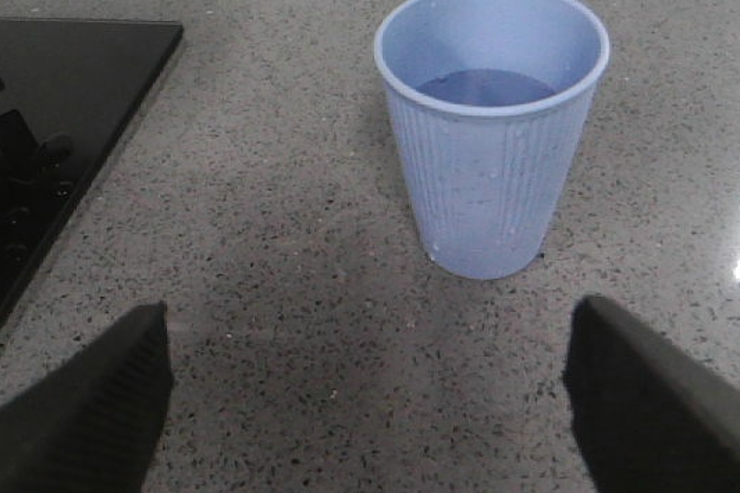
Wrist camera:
The lateral shift required before the jaws line up with the light-blue ribbed cup is 1.5 in to the right.
The light-blue ribbed cup lies ahead of the gripper tips, along the gripper axis, by 4.6 in.
